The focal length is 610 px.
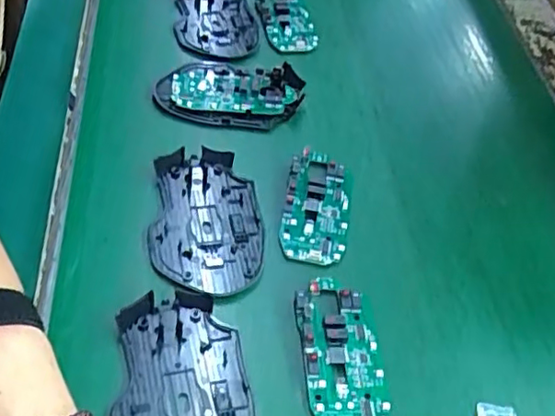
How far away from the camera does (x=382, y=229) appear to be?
0.422 metres

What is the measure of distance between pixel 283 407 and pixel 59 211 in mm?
190

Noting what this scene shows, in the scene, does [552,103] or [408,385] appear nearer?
[408,385]

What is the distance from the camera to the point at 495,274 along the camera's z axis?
41.3 centimetres

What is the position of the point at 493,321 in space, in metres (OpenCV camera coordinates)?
(0.137, 0.072, 0.390)

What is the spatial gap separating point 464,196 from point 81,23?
337 mm

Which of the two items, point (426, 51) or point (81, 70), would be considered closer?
point (81, 70)

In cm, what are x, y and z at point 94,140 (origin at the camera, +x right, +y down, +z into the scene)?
(-13.1, -4.8, 43.3)

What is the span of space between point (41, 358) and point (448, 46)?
1.441 feet

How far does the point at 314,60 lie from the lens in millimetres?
521

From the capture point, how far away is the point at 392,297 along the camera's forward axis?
0.384 meters

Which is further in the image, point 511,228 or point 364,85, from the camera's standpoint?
point 364,85

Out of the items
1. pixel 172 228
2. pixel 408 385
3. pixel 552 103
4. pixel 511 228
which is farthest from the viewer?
pixel 552 103

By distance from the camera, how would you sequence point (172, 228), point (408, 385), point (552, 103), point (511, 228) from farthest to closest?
point (552, 103), point (511, 228), point (172, 228), point (408, 385)

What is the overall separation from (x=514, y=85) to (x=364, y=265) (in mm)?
250

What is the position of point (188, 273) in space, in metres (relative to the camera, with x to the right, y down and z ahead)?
(-0.055, 0.041, 0.376)

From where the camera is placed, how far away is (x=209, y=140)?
0.442 metres

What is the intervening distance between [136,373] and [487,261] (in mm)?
242

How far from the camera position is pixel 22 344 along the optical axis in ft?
0.892

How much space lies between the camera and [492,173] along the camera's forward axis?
477 mm

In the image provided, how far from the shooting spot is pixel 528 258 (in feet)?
1.415

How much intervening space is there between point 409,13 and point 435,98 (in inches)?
4.24

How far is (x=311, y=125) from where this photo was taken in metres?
0.475
